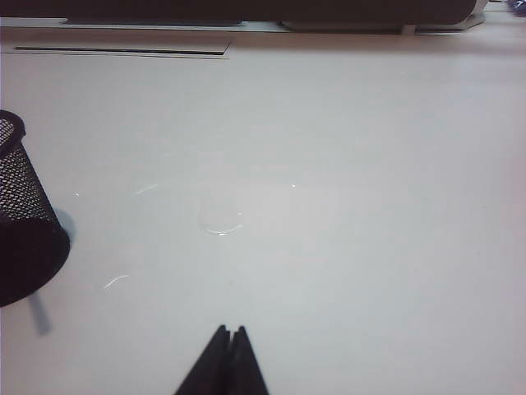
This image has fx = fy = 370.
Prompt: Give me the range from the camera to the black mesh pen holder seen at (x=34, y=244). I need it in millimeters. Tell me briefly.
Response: It's roughly 268 millimetres from the lens.

